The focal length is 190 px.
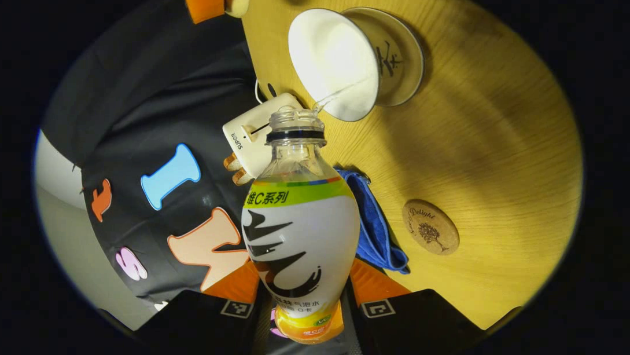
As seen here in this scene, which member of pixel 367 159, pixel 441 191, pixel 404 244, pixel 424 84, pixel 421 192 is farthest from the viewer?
pixel 404 244

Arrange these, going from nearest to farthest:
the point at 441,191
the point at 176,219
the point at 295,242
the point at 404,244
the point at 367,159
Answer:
1. the point at 295,242
2. the point at 441,191
3. the point at 367,159
4. the point at 404,244
5. the point at 176,219

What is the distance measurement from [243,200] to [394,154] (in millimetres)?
538

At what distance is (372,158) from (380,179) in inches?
1.54

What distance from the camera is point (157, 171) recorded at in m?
0.54

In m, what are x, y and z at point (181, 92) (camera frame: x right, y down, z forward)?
(-0.572, -0.420, 0.569)

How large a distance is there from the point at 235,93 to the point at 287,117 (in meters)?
0.70

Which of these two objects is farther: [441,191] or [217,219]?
[217,219]

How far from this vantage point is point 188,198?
0.56 m

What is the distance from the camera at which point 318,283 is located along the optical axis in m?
0.08

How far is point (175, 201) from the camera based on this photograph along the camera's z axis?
0.55 m

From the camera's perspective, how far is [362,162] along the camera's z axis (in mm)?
286

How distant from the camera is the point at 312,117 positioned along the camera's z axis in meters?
0.10

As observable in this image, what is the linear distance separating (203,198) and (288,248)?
0.63 m

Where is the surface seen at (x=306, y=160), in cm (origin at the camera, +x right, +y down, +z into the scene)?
(-0.4, -1.0, 9.5)

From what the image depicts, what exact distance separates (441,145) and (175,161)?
2.538 ft

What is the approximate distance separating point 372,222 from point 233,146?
0.993 feet

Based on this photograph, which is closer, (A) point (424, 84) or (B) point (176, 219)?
(A) point (424, 84)

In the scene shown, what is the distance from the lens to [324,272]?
0.08 meters

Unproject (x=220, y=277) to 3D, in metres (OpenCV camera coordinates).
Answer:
(-0.337, 0.408, 0.509)

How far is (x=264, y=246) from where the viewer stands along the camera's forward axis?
0.248ft

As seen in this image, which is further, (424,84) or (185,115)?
(185,115)

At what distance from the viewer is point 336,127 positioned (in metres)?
0.29
